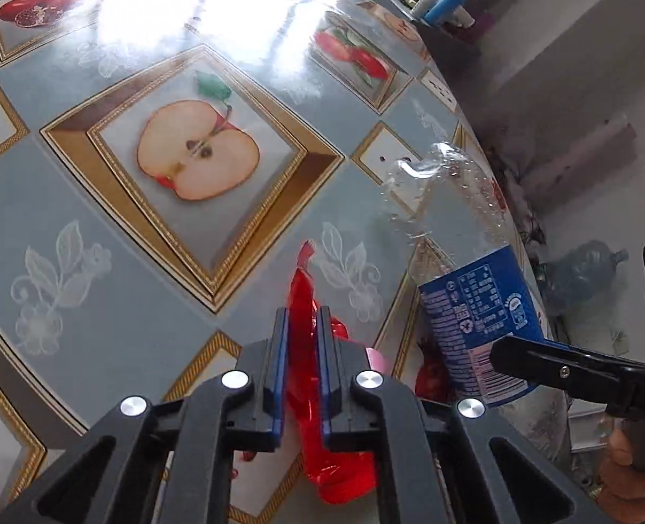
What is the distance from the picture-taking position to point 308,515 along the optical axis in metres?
0.12

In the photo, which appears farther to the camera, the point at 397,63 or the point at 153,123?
the point at 397,63

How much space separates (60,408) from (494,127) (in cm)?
167.8

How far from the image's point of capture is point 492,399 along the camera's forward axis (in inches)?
6.34

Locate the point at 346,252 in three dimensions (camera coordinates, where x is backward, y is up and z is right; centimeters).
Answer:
(-18.3, 0.5, 1.3)

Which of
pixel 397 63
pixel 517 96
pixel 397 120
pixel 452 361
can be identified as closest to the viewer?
pixel 452 361

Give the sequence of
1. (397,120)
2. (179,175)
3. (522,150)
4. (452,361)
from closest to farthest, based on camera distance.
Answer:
(179,175) < (452,361) < (397,120) < (522,150)

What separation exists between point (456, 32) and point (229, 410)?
4.337 ft

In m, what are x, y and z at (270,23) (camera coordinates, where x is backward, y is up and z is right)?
(-0.236, 0.213, -0.045)

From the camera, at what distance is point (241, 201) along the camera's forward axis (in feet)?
0.53

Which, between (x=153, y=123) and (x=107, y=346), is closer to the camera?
(x=107, y=346)

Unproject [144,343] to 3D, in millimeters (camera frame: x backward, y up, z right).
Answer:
(-114, -34, -70)

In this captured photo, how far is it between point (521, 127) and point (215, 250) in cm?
164.6

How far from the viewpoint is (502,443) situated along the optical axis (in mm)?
55

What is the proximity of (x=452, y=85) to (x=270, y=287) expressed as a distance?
4.856ft

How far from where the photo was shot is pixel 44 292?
9.7 cm

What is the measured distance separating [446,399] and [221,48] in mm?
283

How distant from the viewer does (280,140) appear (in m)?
0.19

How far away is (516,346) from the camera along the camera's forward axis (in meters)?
0.14

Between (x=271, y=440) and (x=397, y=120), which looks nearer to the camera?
(x=271, y=440)

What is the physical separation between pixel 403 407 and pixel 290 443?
0.08m

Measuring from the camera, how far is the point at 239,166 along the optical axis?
16.7 centimetres

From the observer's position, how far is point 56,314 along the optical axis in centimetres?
9.7
